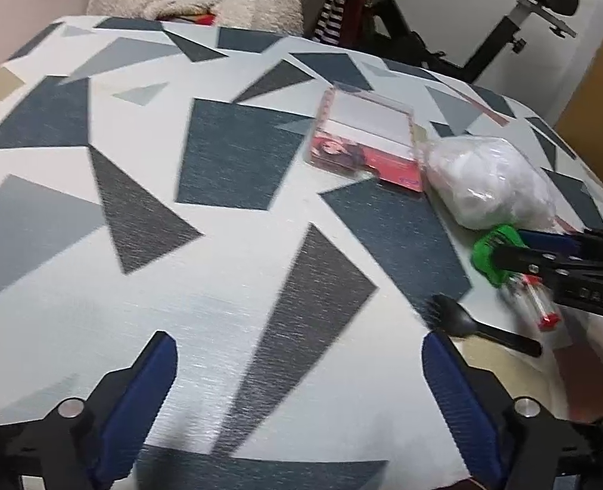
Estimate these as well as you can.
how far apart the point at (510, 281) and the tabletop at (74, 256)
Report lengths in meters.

Close to 0.302m.

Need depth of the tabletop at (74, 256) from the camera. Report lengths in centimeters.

Approximately 18.5cm.

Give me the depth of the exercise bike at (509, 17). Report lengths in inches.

30.7in.

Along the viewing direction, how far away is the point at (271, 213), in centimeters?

Somewhere near 24.5cm.

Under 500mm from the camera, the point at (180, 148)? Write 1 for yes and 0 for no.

1

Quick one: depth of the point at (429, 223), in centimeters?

Somewhere near 28.0cm.

